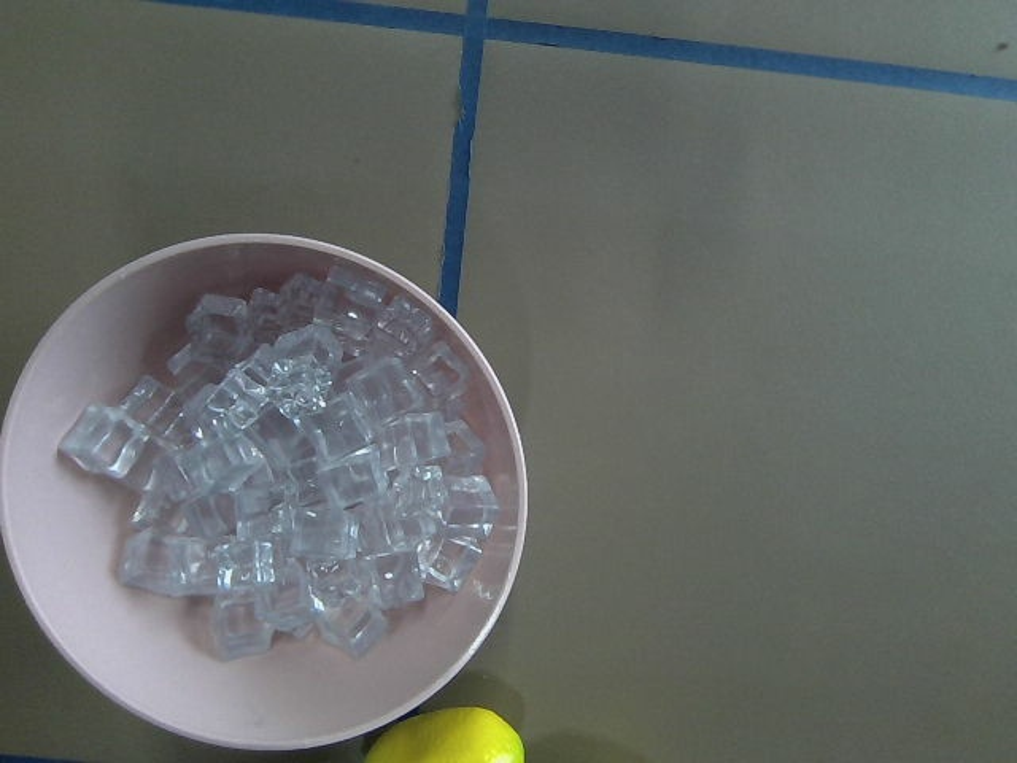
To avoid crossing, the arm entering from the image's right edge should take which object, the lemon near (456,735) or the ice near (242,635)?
The lemon
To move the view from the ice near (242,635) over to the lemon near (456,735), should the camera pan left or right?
Right
